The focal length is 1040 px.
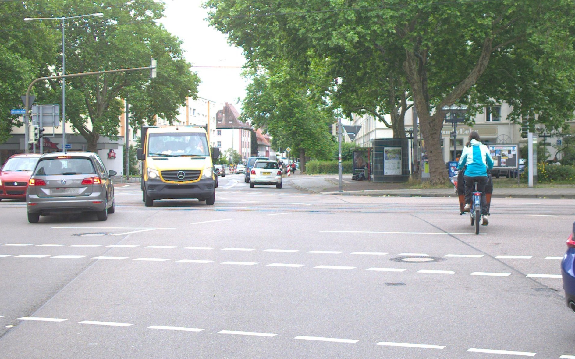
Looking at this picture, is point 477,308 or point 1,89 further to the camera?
point 1,89

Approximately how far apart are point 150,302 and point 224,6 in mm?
39844

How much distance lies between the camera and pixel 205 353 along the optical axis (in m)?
8.12

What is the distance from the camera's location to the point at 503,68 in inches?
2234

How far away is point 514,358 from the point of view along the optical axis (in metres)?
7.98

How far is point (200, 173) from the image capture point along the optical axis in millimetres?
29021

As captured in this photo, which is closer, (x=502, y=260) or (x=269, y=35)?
(x=502, y=260)

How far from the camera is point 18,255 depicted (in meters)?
16.2

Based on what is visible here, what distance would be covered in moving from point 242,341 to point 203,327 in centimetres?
81

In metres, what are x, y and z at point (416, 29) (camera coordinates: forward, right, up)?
(51.44, 6.35, 7.37)

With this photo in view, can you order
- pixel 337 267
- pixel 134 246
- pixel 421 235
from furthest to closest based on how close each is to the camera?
pixel 421 235 → pixel 134 246 → pixel 337 267

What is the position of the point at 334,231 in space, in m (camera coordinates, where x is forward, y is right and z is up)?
(19.56, 0.87, -0.98)

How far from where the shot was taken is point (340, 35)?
4627 cm

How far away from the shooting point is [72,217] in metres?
25.2

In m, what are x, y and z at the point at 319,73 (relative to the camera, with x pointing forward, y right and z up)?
(74.47, 2.30, 7.50)

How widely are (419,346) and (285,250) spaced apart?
7878mm

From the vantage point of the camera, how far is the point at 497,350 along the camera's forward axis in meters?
8.26

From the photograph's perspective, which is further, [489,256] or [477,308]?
[489,256]

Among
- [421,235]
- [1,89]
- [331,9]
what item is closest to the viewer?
[421,235]

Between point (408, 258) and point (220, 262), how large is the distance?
2688mm

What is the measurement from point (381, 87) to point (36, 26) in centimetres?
2442

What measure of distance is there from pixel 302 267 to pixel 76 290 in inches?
130

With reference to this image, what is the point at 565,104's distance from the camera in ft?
186
